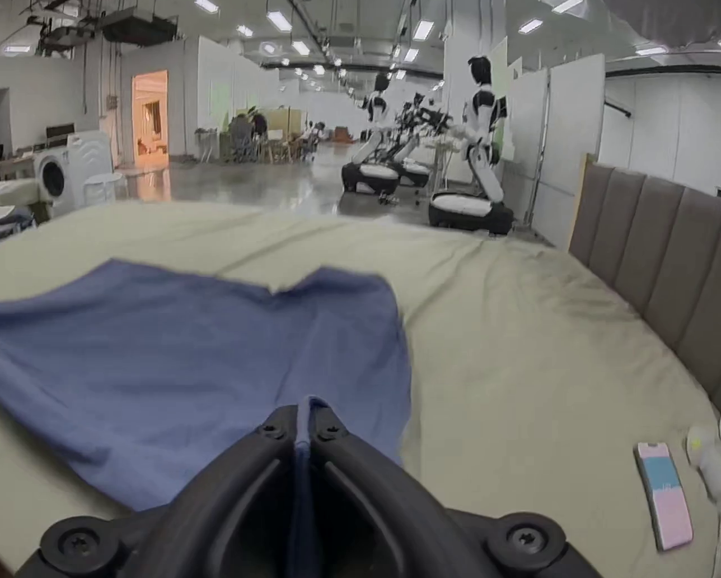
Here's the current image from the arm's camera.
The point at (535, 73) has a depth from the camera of 272.5 cm.
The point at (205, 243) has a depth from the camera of 71.9 cm.
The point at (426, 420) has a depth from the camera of 33.8 cm.
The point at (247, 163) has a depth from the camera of 631.9 cm.
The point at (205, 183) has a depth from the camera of 422.6 cm.
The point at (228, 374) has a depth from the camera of 30.5 cm.
